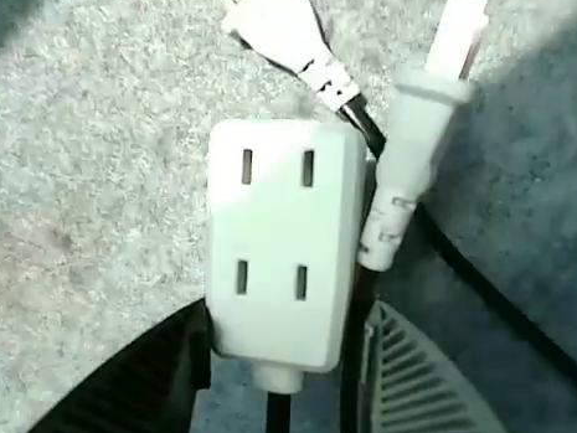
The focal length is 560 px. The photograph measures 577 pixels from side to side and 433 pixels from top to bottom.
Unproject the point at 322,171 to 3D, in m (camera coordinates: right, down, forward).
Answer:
(0.007, -0.009, 0.118)

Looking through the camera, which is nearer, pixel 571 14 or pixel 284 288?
pixel 284 288

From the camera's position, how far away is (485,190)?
0.528 ft

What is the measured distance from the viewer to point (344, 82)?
0.16m

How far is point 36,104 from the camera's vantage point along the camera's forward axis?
0.548ft

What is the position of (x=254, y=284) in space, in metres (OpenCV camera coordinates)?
(-0.007, 0.015, 0.123)

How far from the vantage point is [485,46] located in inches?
6.08

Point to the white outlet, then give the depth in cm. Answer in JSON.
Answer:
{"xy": [282, 236], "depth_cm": 12.1}

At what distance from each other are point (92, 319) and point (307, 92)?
99 mm

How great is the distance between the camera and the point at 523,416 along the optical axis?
17.3 cm

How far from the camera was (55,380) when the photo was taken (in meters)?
0.18

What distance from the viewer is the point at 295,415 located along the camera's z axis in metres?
0.18

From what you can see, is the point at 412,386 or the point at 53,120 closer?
the point at 412,386

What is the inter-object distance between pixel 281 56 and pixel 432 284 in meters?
0.08

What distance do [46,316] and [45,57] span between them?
3.23 inches

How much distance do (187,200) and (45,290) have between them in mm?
58

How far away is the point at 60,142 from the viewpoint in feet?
0.55

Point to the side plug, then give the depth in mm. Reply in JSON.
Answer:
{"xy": [418, 130], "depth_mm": 118}

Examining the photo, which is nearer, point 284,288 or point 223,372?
point 284,288
